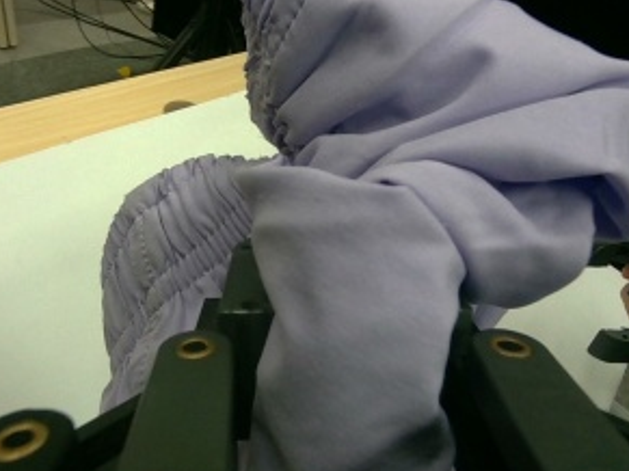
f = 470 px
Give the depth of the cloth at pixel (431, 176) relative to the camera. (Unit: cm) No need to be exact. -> 8 cm
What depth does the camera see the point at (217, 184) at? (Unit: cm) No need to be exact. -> 13 cm
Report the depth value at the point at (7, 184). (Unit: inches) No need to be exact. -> 15 in
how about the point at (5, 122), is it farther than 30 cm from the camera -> yep
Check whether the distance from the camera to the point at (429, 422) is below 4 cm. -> nope
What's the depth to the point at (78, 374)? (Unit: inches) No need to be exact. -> 12 in
